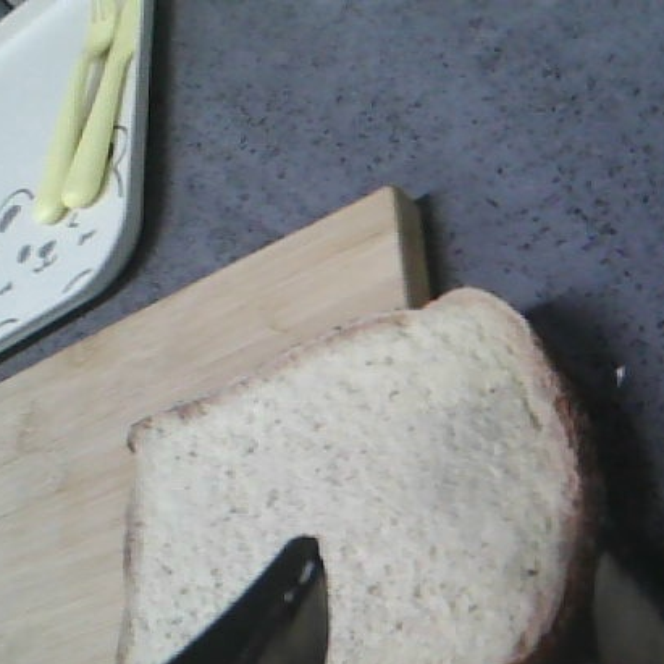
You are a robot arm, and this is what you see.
In the left-right direction, how far is the wooden cutting board located at (x=33, y=459) from the fingers in cm?
Answer:
left: 16.1 cm
What is the fingertip distance to the bread located at (x=414, y=440) in cm?
Answer:
8.0 cm
How far forward, along the gripper's axis, is the wooden cutting board located at (x=33, y=459) from the tips of the jaws in cm?
Answer:
17.2 cm
